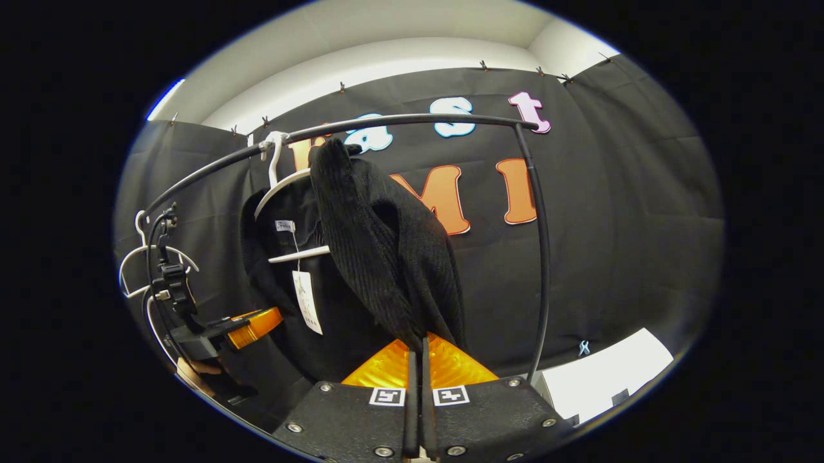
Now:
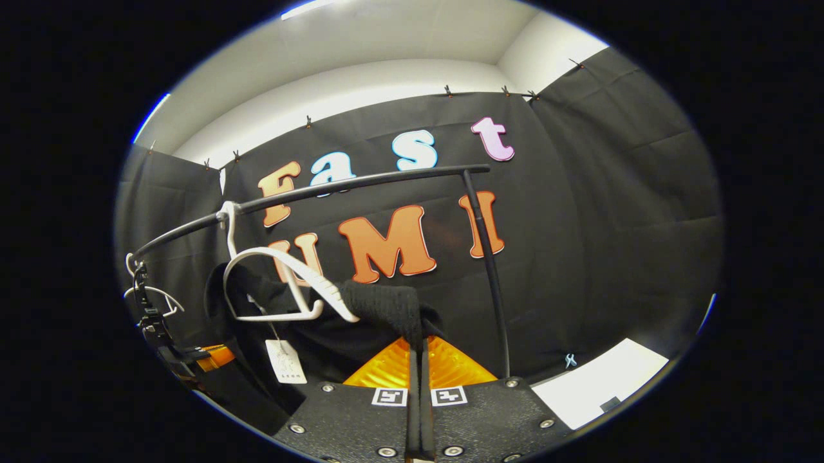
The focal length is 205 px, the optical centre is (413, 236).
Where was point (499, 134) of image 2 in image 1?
[536, 108]
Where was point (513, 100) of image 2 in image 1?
[548, 80]
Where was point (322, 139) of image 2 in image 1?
[357, 102]
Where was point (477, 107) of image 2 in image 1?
[513, 81]
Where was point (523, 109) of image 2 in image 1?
[558, 89]
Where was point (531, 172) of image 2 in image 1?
[566, 147]
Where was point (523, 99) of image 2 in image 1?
[558, 81]
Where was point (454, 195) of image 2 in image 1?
[491, 159]
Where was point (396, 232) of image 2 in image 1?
[431, 191]
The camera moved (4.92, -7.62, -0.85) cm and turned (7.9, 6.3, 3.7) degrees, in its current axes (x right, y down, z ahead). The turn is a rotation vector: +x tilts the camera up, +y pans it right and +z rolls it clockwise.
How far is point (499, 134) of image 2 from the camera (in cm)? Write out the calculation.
Same point in image 1: (536, 108)
Lens distortion: too large to triangulate
Depth ≈ 91.6 cm
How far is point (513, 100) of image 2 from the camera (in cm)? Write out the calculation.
Same point in image 1: (548, 80)
Lens distortion: too large to triangulate
Depth ≈ 92.9 cm
